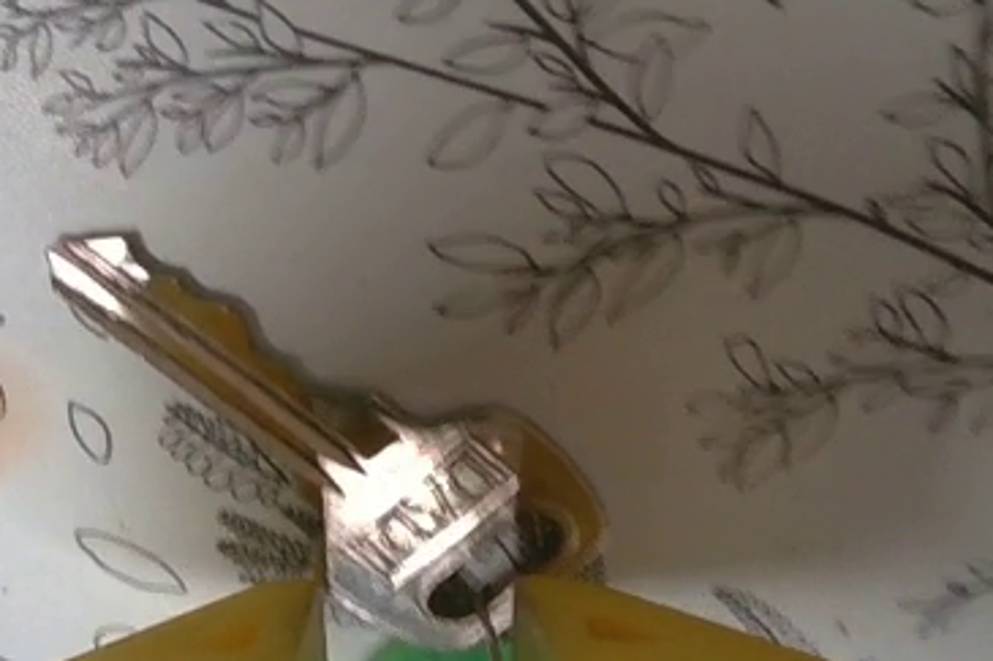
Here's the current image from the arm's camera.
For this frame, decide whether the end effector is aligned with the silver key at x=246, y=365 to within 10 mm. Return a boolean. false
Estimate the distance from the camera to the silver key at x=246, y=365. Looking through the camera, the silver key at x=246, y=365 is about 90 mm away.
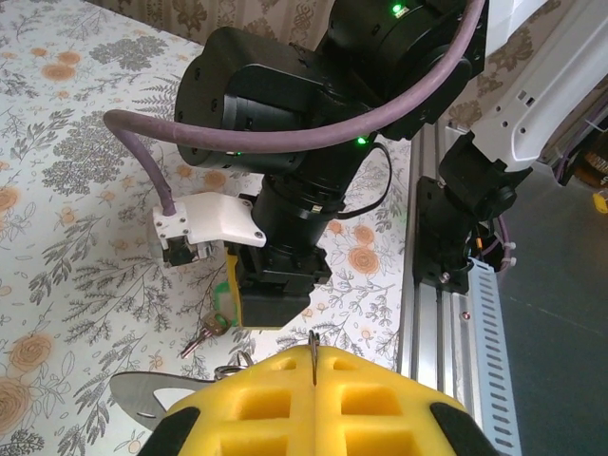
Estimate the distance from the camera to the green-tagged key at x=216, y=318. Looking through the camera, the green-tagged key at x=216, y=318 is about 355 mm away.
